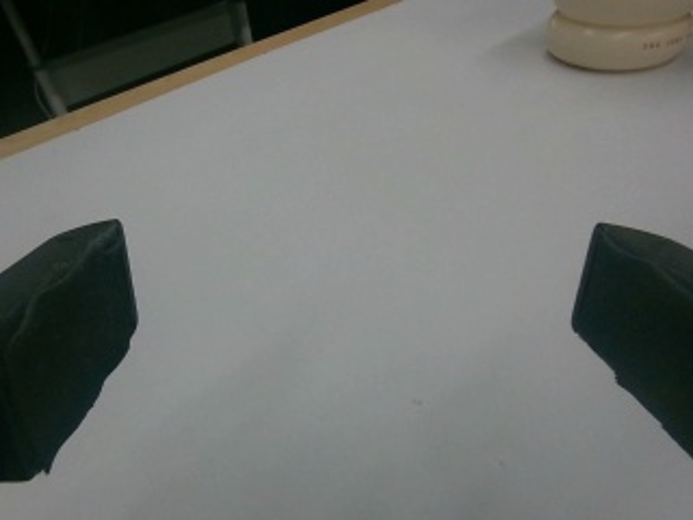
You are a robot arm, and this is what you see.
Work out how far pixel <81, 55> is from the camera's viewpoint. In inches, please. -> Approx. 60.9in
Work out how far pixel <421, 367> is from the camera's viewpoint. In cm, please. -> Approx. 19.4cm
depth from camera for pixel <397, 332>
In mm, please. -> Approx. 207mm
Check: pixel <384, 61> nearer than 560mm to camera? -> Yes
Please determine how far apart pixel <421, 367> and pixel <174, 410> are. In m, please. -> Approx. 0.101m
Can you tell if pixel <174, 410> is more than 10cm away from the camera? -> Yes
